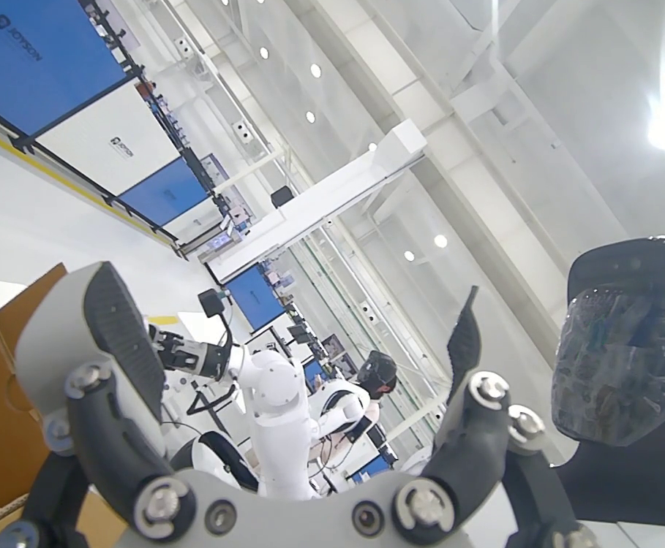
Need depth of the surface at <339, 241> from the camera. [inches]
300.0in

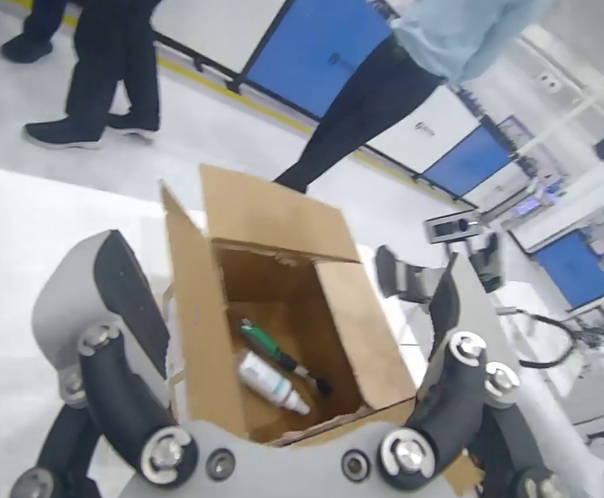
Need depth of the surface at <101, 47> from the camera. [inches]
40.0in

